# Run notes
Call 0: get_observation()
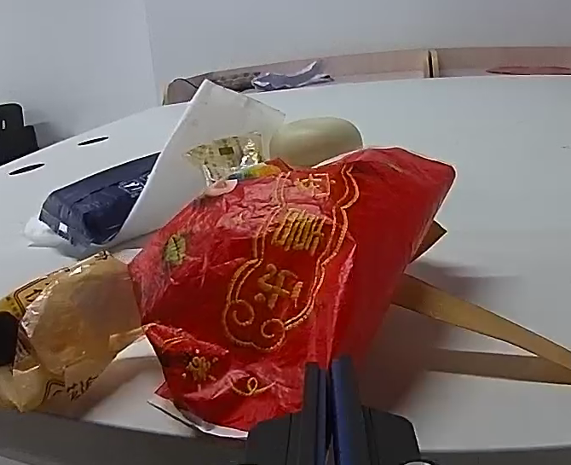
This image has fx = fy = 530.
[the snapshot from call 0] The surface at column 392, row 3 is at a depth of 1651mm.
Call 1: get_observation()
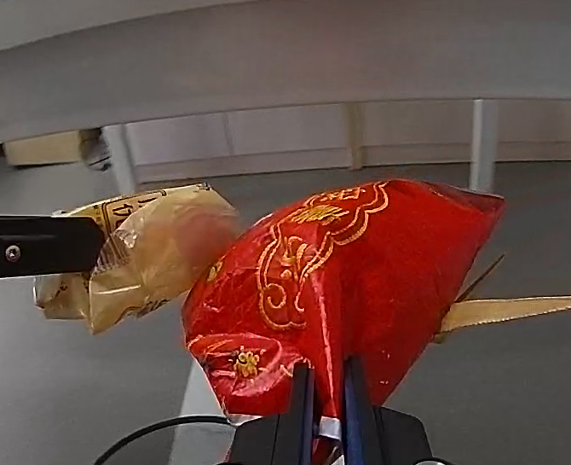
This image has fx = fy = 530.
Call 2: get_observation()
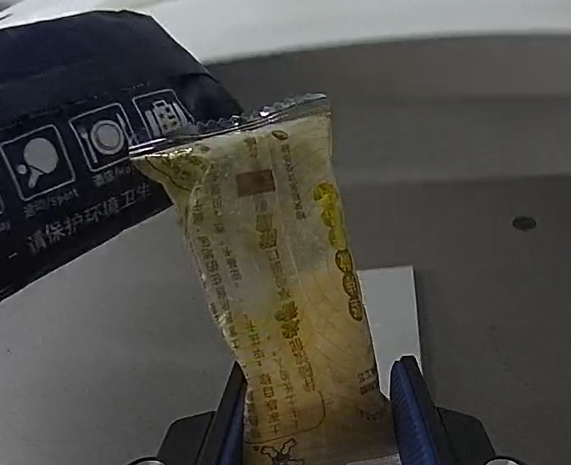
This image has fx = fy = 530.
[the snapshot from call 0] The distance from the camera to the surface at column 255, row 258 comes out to 167mm.
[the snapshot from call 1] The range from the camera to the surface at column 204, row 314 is 162mm.
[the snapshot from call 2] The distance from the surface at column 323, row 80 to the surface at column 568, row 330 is 943mm.
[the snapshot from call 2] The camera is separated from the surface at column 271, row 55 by 170mm.
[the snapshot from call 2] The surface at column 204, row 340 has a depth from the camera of 1097mm.
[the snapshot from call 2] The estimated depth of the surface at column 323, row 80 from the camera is 175mm.
